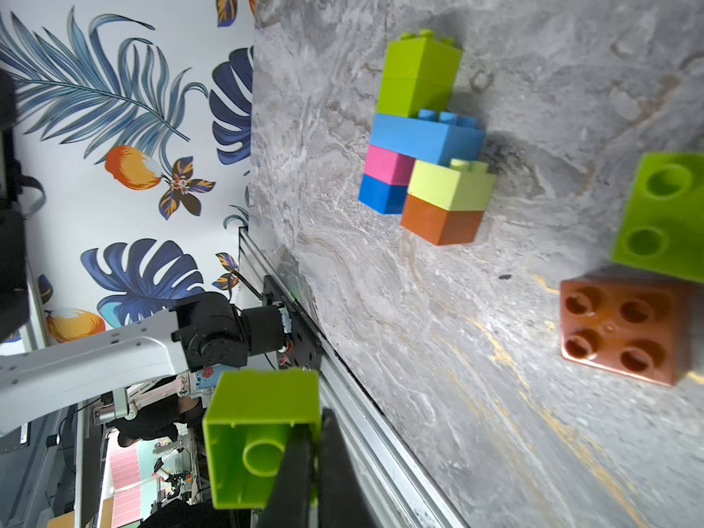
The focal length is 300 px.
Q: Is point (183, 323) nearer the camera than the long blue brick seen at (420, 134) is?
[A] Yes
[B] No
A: B
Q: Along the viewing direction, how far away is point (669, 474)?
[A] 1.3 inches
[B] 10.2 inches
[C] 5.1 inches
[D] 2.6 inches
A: C
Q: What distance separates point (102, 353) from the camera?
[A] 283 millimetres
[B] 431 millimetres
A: A
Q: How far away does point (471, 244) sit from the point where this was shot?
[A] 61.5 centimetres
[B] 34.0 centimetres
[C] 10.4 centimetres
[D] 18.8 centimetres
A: D
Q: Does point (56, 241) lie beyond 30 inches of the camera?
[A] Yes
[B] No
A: B
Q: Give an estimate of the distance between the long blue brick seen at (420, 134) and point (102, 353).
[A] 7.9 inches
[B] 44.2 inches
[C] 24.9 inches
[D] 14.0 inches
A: D
